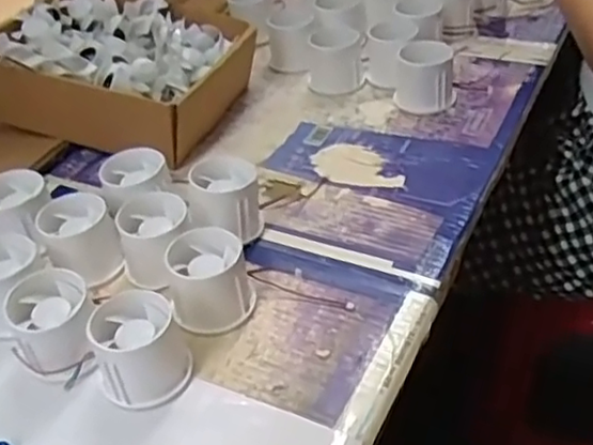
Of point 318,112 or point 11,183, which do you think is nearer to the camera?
point 11,183

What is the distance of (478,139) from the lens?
0.629m

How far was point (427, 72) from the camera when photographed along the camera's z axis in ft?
2.162

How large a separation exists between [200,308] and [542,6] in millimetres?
572

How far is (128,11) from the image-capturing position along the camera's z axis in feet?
2.407

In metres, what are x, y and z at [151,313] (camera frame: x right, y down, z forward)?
(-0.091, 0.057, 0.445)

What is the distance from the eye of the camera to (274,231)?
55.4 centimetres

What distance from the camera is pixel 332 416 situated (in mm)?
419

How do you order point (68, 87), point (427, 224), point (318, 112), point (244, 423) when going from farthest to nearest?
point (318, 112), point (68, 87), point (427, 224), point (244, 423)

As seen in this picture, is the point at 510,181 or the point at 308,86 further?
the point at 510,181

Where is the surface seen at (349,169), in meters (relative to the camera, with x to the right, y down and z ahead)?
(0.046, -0.045, 0.608)

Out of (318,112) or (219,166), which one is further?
(318,112)

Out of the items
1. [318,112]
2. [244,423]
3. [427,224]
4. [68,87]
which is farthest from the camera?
[318,112]

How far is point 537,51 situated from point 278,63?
27.6 centimetres

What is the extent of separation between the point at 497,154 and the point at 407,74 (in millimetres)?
128

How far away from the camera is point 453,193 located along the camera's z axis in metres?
0.573

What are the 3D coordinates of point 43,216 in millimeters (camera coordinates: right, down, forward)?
(-186, -4, 523)

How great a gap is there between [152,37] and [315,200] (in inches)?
10.72

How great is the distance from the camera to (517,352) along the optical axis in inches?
37.84

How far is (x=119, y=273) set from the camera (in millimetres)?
524

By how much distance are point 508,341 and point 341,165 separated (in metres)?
0.470

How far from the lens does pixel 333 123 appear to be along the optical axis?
67.3cm

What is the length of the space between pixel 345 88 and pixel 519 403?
543mm
